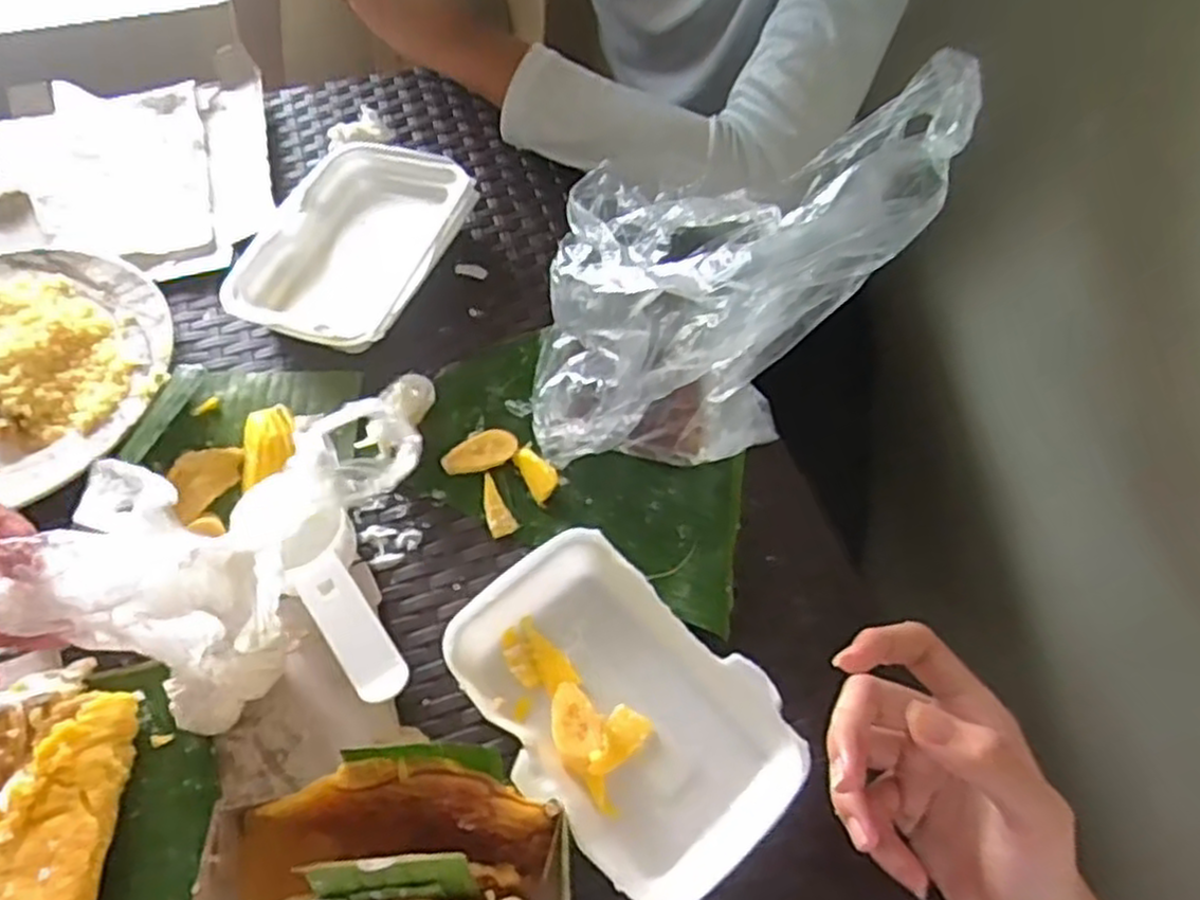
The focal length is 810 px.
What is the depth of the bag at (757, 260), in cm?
45.2
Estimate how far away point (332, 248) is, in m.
0.559
